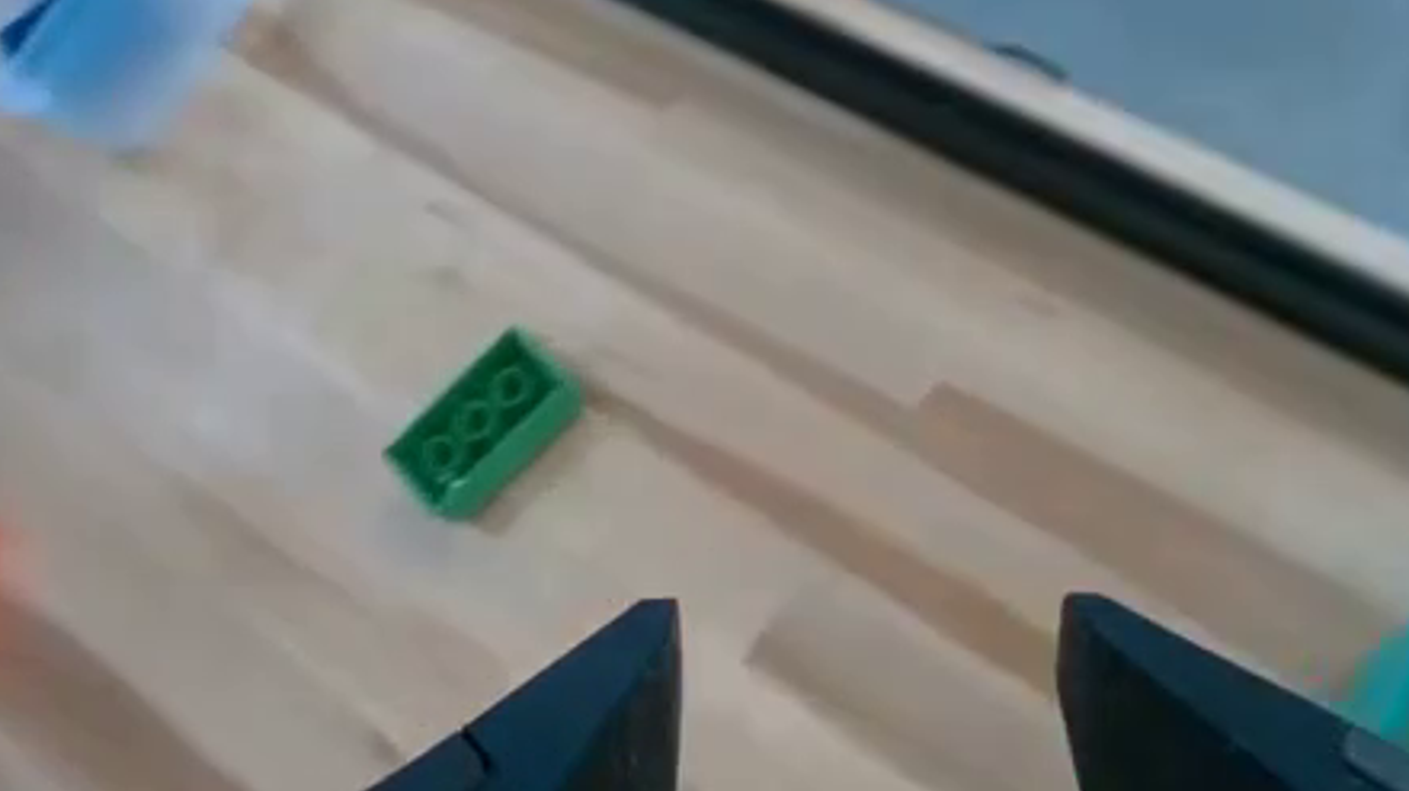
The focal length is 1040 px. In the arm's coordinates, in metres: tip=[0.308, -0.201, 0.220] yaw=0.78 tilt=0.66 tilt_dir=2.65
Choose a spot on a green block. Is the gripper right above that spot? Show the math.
Green block: pixel (504, 408)
Going straight down, the gripper lands at: (983, 710)
Offset right in the picture ≈ -0.160 m
Offset up in the picture ≈ 0.103 m
Picture right, in the arm's axes = (cos(yaw), sin(yaw)) = (cos(0.78), sin(0.78)) = (0.711, 0.703)
Picture up, in the arm's axes = (-sin(yaw), cos(yaw)) = (-0.703, 0.711)
Move = offset right · picture right + offset up · picture up = -0.160 · (0.711, 0.703) + 0.103 · (-0.703, 0.711) = (-0.186, -0.039) m
Target = tip + move = (0.308, -0.201) + (-0.186, -0.039) = (0.122, -0.240) m
Length of the move = √((-0.186)² + (-0.039)²) = 0.190 m
Lined up (within 0.02 m)? 0.190 ≥ 0.02, so no
